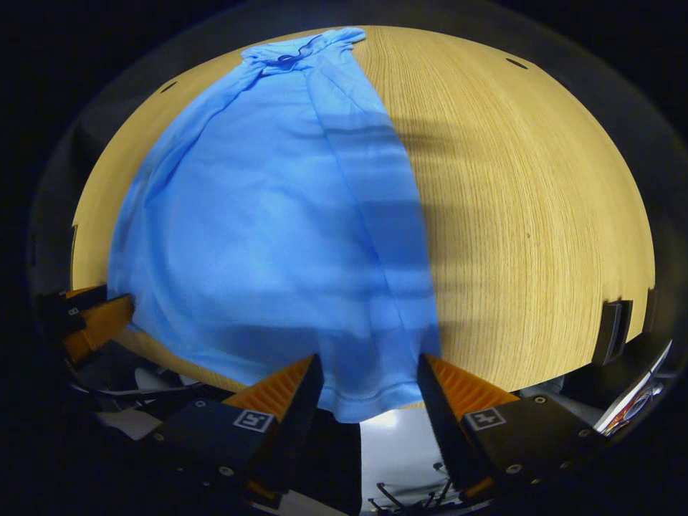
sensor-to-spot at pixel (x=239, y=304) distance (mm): 139
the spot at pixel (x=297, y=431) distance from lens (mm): 71
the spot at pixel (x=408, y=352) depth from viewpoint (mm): 127
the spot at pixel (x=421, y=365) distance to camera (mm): 121
